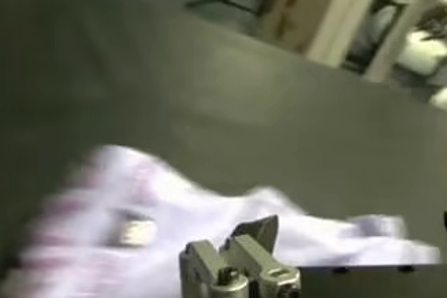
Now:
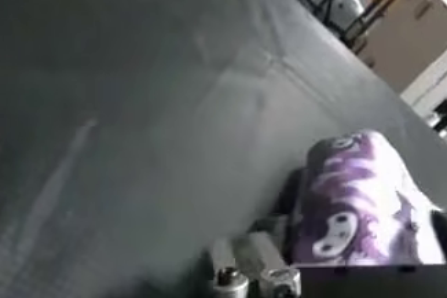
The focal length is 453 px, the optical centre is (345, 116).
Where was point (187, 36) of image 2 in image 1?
out of view
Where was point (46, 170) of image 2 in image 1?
out of view
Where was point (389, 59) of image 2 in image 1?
out of view
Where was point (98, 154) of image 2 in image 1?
out of view
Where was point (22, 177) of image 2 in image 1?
out of view
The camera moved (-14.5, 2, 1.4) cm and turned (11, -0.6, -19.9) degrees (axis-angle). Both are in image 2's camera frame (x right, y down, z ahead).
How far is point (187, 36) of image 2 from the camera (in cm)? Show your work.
Match in image 1: out of view, so can't triangulate
Depth ≈ 29.5 cm
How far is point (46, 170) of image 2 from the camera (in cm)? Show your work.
Match in image 1: out of view, so can't triangulate
Depth ≈ 16.0 cm
